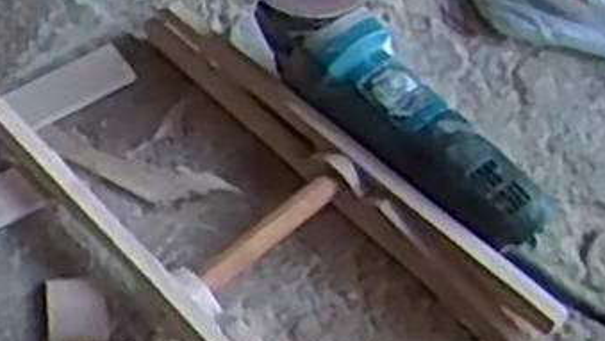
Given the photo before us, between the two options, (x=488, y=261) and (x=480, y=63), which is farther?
(x=480, y=63)

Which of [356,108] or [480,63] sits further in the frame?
[480,63]

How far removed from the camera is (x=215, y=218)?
31.94 inches

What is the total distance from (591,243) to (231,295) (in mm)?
261

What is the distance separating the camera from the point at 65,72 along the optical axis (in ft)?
2.81

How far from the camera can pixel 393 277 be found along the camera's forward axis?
78.8 cm

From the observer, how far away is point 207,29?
0.86 m

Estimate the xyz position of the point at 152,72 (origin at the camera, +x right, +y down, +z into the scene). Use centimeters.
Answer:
(-11.1, -7.3, 86.4)

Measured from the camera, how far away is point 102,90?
845 mm

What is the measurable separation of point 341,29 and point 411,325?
0.21 metres

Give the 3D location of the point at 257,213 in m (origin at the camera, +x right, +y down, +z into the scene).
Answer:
(-0.032, 0.030, 0.827)

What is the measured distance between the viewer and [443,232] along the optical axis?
2.524 feet

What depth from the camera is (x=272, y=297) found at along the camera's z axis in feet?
2.54

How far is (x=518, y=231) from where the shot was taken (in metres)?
0.77

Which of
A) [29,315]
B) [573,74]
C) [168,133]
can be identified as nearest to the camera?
[29,315]

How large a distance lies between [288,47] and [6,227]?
230 millimetres

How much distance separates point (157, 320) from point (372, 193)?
0.549 ft

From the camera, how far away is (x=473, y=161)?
0.77 m

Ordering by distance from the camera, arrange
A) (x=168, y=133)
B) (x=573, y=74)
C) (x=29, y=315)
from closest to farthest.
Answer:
1. (x=29, y=315)
2. (x=168, y=133)
3. (x=573, y=74)

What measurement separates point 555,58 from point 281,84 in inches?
8.97

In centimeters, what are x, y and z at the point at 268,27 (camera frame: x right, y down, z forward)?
(-2.4, -10.1, 82.7)

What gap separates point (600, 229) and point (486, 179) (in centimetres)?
12.6

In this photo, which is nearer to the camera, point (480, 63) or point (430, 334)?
point (430, 334)
